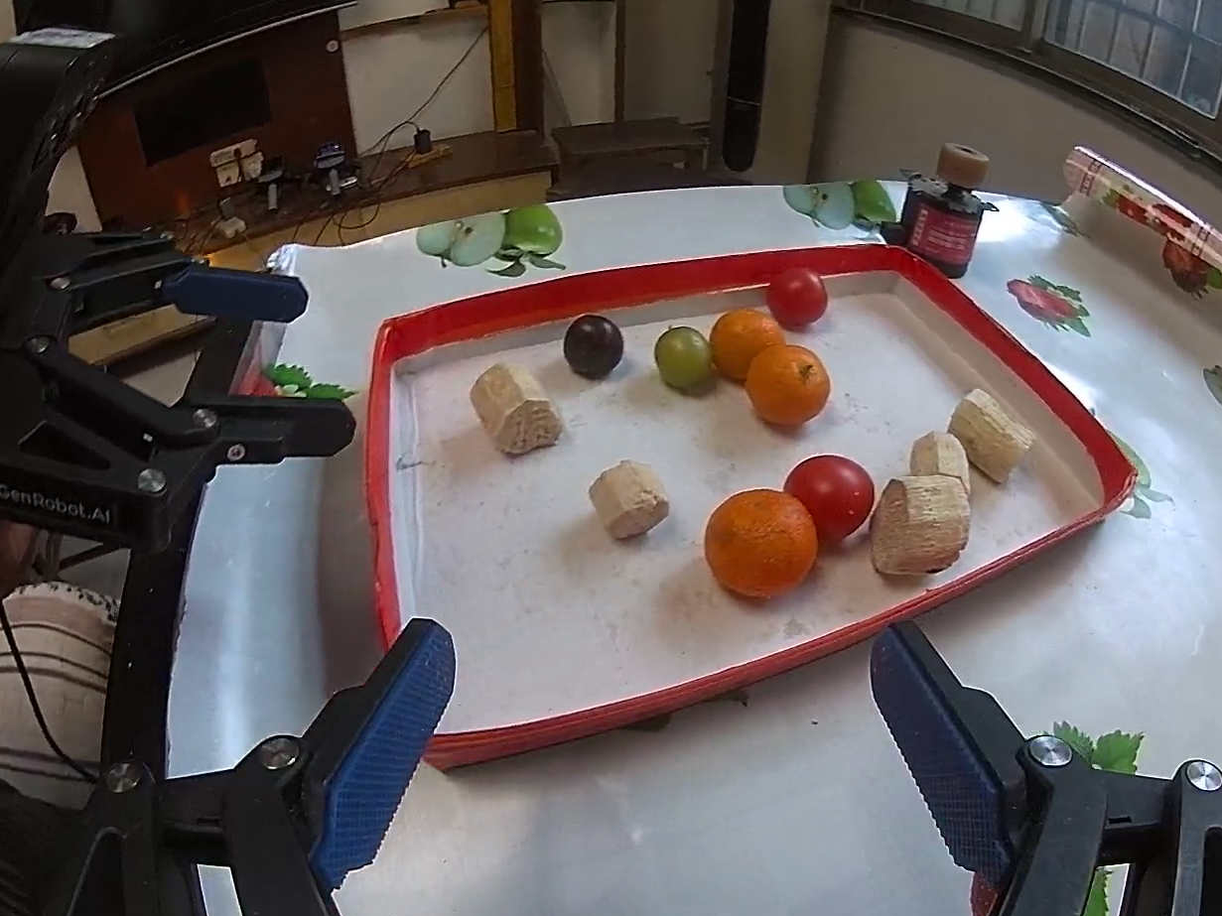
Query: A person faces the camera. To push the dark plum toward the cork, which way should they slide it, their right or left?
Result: left
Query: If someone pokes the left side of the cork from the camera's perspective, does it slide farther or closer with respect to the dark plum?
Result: farther
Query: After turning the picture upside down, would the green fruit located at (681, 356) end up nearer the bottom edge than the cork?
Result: no
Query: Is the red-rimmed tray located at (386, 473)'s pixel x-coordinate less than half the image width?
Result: yes
